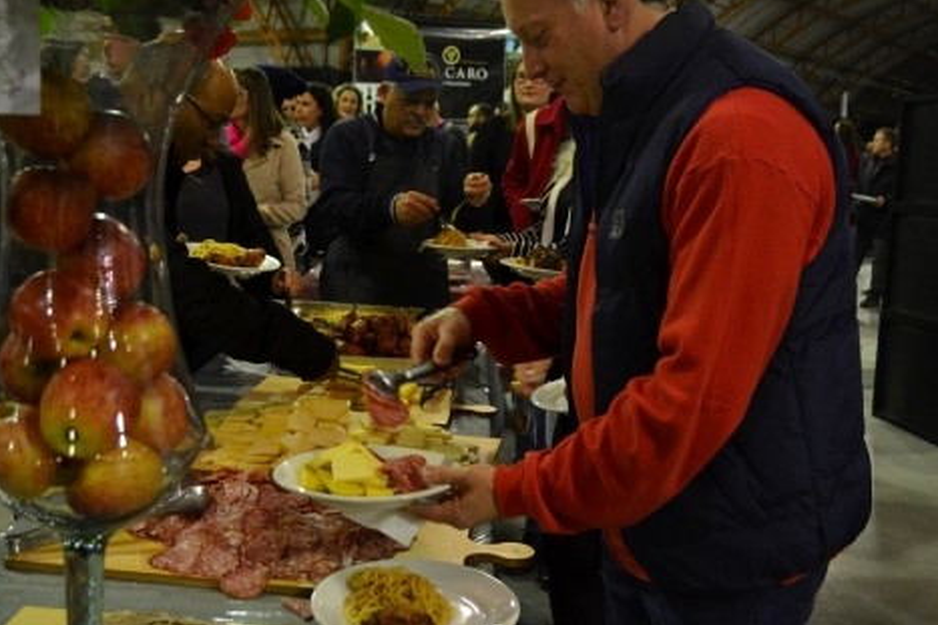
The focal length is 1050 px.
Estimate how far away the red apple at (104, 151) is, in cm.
87.1
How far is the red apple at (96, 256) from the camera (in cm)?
87.7
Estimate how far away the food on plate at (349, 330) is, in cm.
290.3
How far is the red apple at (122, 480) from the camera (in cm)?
83.7
